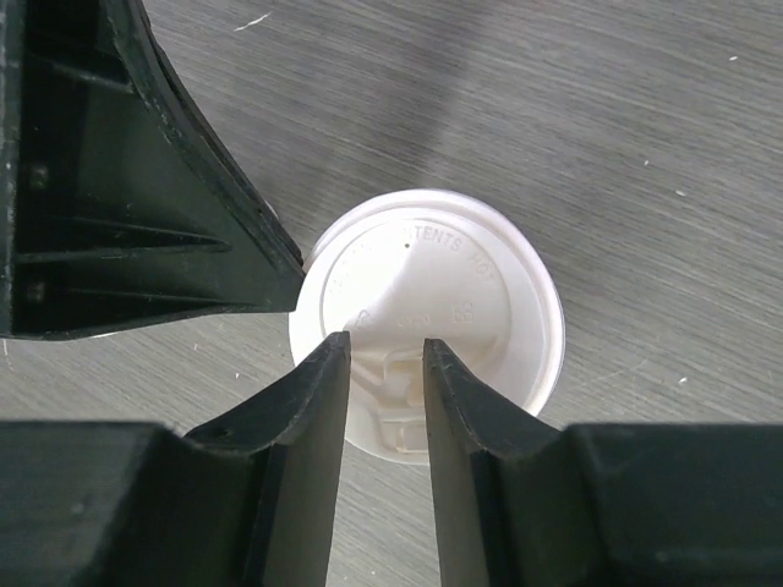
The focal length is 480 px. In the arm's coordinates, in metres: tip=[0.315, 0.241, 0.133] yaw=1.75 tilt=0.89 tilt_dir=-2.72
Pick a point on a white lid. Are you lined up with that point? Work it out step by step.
White lid: pixel (417, 265)
Spot straight below the gripper: (384, 350)
Error right in the picture ≈ 0.011 m
Error up in the picture ≈ 0.025 m
Picture right, in the arm's axes = (cos(yaw), sin(yaw)) = (cos(1.75), sin(1.75)) = (-0.178, 0.984)
Picture up, in the arm's axes = (-sin(yaw), cos(yaw)) = (-0.984, -0.178)
Move = error right × picture right + error up × picture up = 0.011 × (-0.178, 0.984) + 0.025 × (-0.984, -0.178) = (-0.027, 0.006) m
New position = tip + move = (0.315, 0.241) + (-0.027, 0.006) = (0.288, 0.247) m
Distance to move = √((-0.027)² + 0.006²) = 0.028 m
Lined up (within 0.02 m)? 0.028 ≥ 0.02, so no
